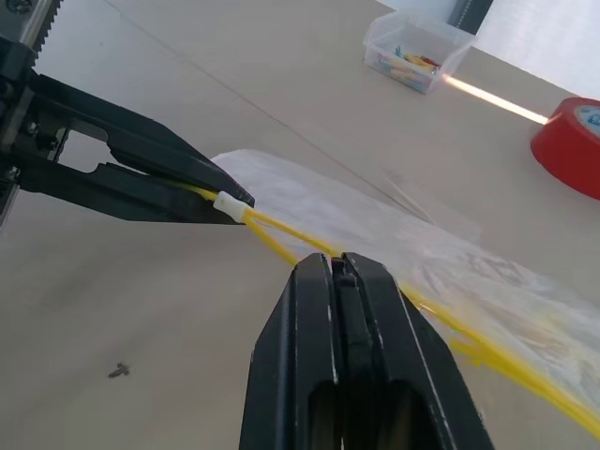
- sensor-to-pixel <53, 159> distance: 12.9 cm.
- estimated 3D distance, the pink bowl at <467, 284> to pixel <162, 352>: Not in this picture.
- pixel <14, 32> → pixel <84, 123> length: 3.0 cm.
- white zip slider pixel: <232, 204>
